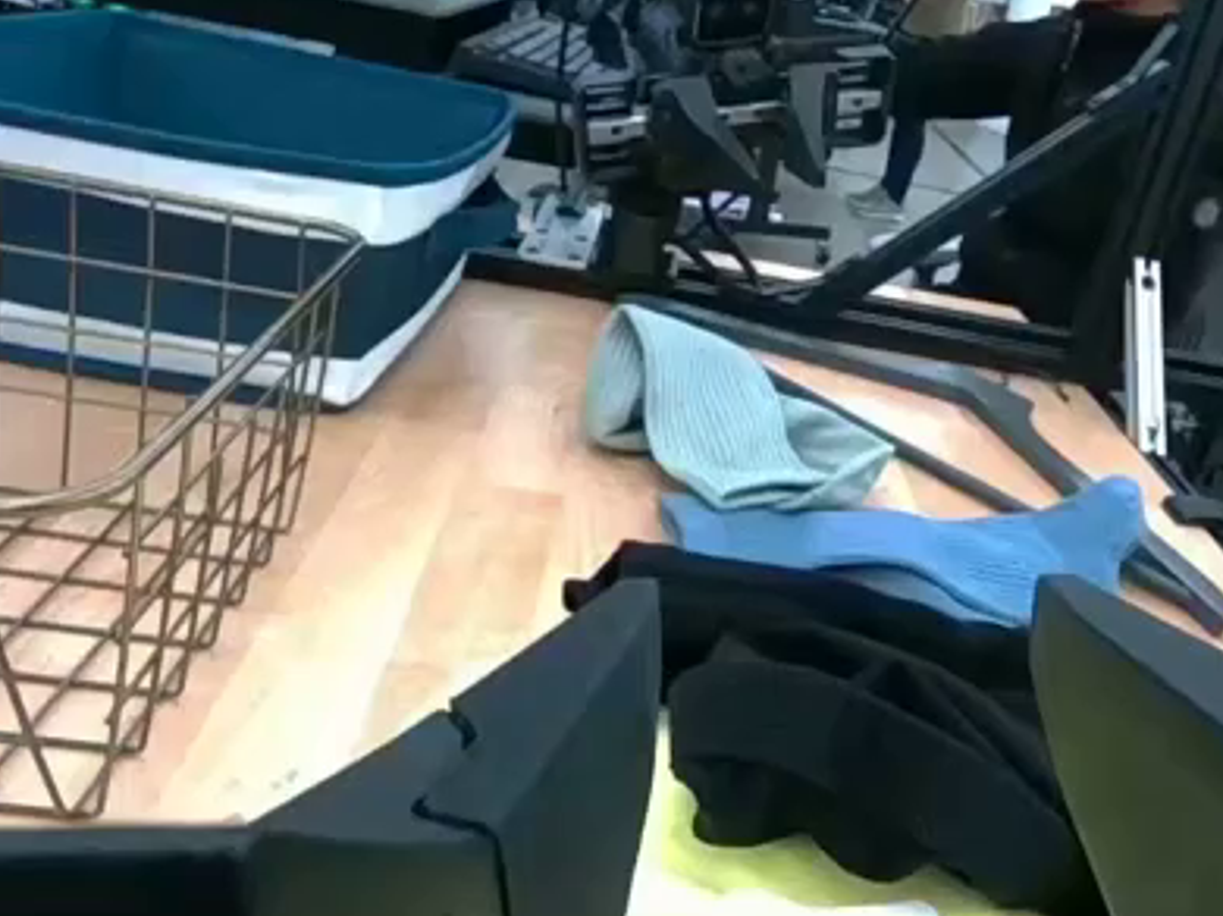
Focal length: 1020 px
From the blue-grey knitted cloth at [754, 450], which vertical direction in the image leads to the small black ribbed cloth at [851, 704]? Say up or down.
Down
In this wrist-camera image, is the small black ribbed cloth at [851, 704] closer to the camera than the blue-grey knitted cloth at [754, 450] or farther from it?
Closer
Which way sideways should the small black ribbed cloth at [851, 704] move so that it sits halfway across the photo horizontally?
Left
